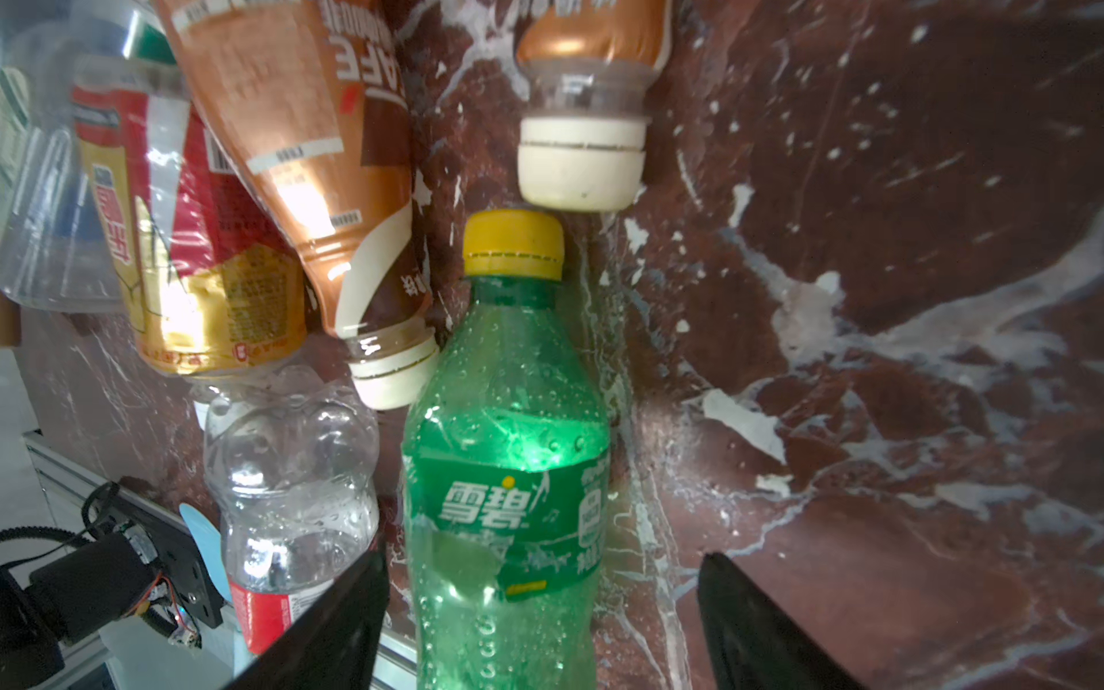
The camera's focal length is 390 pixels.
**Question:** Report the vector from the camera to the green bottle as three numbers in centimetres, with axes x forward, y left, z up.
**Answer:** (9.7, 0.8, -1.9)

